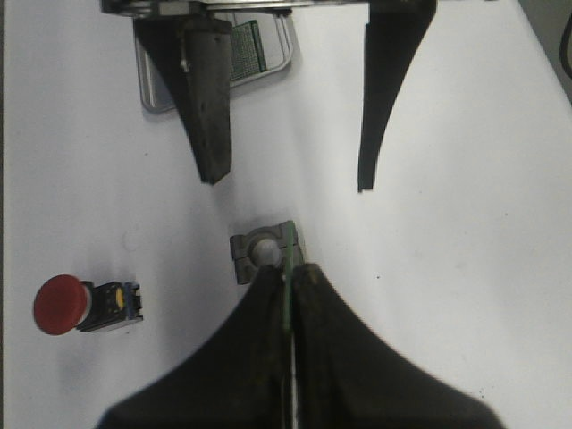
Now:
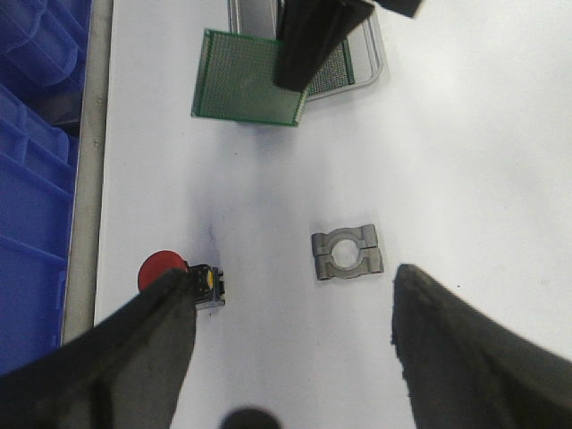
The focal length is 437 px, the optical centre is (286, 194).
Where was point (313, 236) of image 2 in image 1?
[231, 238]
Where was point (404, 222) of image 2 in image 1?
[323, 215]
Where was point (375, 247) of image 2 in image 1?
[295, 244]
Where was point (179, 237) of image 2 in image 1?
[88, 250]
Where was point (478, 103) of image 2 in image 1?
hidden
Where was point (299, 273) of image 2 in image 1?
[220, 279]
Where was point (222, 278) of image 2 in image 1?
[138, 292]
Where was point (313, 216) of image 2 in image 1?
[232, 217]
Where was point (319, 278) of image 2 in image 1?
[239, 282]
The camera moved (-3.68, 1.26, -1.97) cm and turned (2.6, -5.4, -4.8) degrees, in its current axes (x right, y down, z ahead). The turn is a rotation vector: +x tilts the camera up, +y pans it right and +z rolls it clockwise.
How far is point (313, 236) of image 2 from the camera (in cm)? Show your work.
In image 1: (231, 238)
Lens distortion: small
Without the rotation = (231, 238) rotated by (-2.6, 5.4, 4.8) degrees = (268, 255)
Parallax in x = 268 - 313 = -45 px
Pixels from centre = 268 - 286 = -18 px
Depth = (focal length * move right - pixels from centre * move ahead) / parallax = (437 * (-3.68) - (-18) * (-1.97)) / (-45) = (-1608.16 - 35.46) / (-45) = -1643.62 / (-45) = 36.5 cm
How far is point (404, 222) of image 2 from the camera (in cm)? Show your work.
In image 1: (323, 215)
Lens distortion: small
Without the rotation = (323, 215) rotated by (-2.6, 5.4, 4.8) degrees = (362, 240)
Parallax in x = 362 - 404 = -42 px
Pixels from centre = 362 - 286 = 76 px
Depth = (focal length * move right - pixels from centre * move ahead) / parallax = (437 * (-3.68) - 76 * (-1.97)) / (-42) = (-1608.16 - (-149.72)) / (-42) = -1458.44 / (-42) = 34.7 cm
